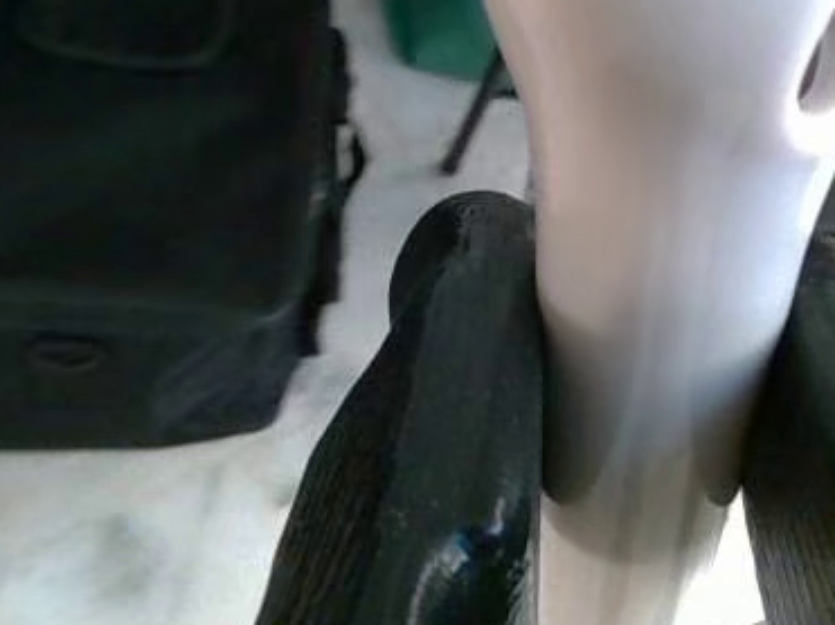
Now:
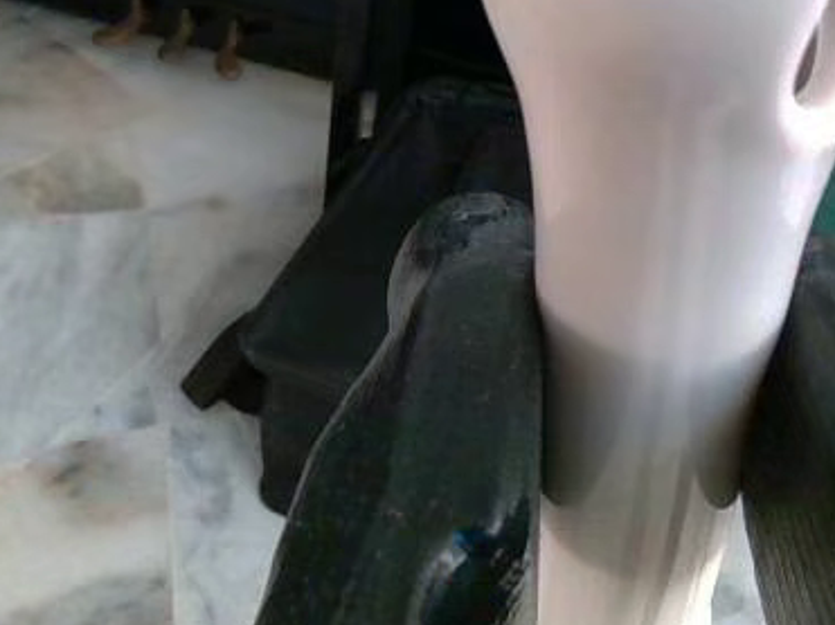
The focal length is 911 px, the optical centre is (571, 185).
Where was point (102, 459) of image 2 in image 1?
out of view
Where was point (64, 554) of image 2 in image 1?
out of view
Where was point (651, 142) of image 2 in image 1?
moved
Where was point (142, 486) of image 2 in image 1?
out of view
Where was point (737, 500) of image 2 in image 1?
on the gripper
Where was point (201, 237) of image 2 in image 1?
out of view
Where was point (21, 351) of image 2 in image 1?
out of view
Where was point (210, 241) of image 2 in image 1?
out of view
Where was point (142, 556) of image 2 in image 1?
out of view
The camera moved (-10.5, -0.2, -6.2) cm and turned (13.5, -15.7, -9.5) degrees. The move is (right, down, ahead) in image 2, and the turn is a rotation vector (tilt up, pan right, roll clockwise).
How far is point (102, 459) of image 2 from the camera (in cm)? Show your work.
Same point in image 1: out of view, so can't triangulate
Estimated depth ≈ 86.0 cm
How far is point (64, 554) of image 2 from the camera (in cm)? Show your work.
Same point in image 1: out of view, so can't triangulate
Estimated depth ≈ 79.7 cm
